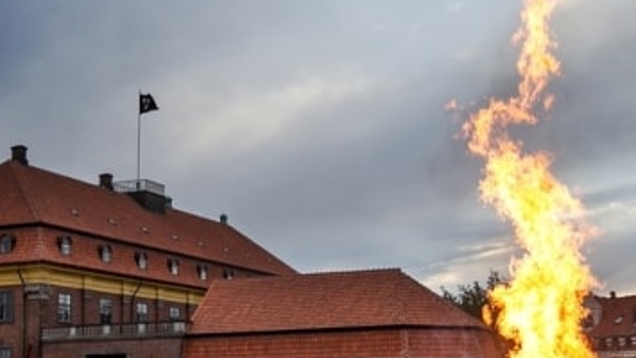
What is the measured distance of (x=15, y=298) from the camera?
50450mm

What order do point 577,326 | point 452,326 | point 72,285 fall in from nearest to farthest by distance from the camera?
point 577,326
point 452,326
point 72,285

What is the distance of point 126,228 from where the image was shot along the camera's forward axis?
2313 inches

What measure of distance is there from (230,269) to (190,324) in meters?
21.0

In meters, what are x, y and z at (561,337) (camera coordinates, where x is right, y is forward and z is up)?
(4.44, 17.98, -2.89)

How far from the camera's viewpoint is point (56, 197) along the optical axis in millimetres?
55669

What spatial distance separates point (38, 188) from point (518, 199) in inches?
1640

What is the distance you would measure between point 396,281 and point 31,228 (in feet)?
63.8

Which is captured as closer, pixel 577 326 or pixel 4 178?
pixel 577 326

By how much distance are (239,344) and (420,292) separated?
28.1 feet

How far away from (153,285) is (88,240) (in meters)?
5.92

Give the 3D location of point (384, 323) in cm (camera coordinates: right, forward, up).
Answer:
(284, 4222, -618)

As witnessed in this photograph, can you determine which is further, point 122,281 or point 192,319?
point 122,281

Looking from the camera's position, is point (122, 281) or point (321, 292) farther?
point (122, 281)

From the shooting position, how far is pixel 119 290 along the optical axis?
55.7 m

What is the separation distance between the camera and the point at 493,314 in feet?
137

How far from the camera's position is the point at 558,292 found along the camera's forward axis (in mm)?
18049

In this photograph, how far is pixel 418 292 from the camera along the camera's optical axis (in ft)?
146

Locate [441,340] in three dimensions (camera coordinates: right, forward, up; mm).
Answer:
(5271, 42014, -6916)

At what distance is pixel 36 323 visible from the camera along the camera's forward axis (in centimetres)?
4961

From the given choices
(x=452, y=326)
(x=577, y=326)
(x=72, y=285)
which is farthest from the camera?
(x=72, y=285)

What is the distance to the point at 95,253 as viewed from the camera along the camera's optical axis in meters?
54.3

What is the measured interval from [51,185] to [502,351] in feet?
91.6
